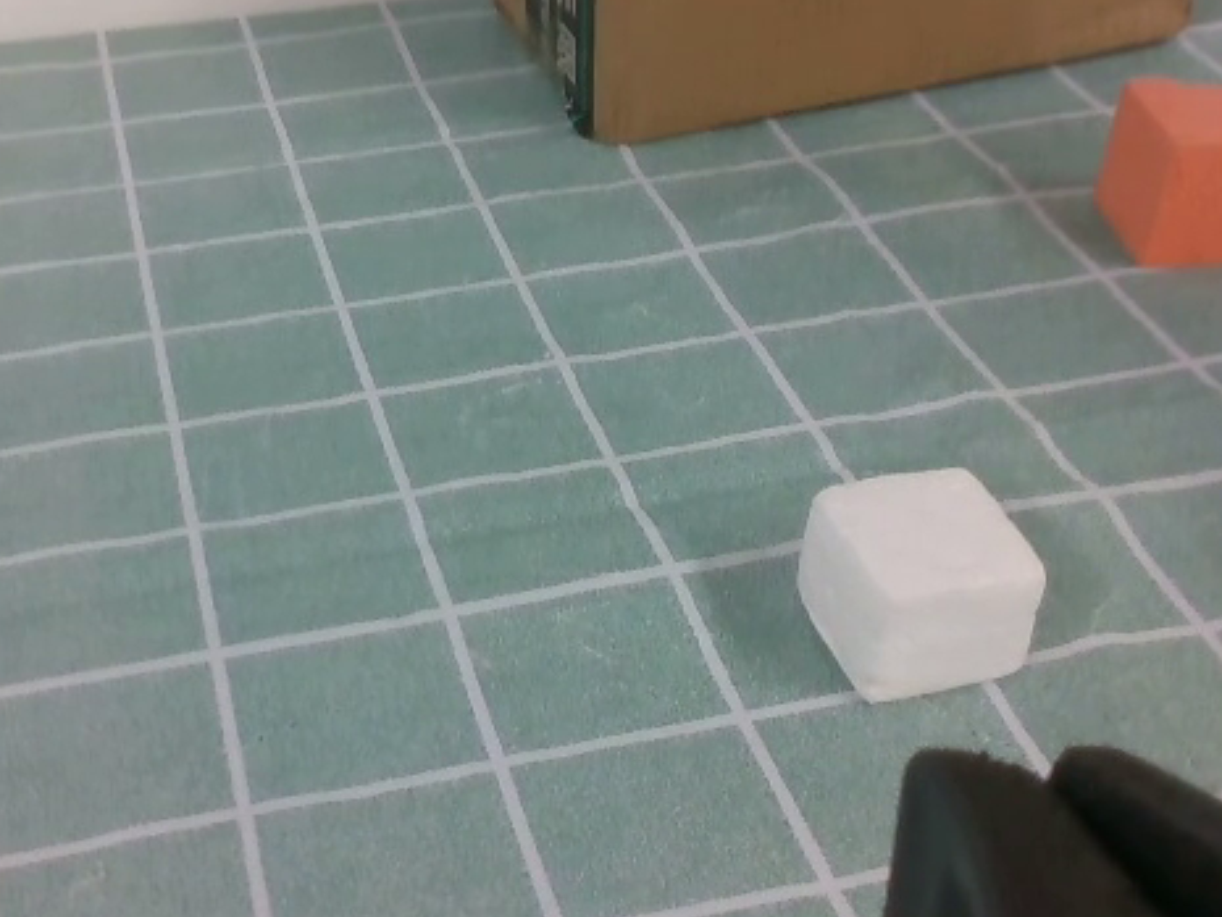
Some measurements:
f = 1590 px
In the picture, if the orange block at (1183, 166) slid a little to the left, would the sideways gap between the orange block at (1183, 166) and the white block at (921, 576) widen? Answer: no
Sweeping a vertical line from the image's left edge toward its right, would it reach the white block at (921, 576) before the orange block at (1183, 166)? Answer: yes
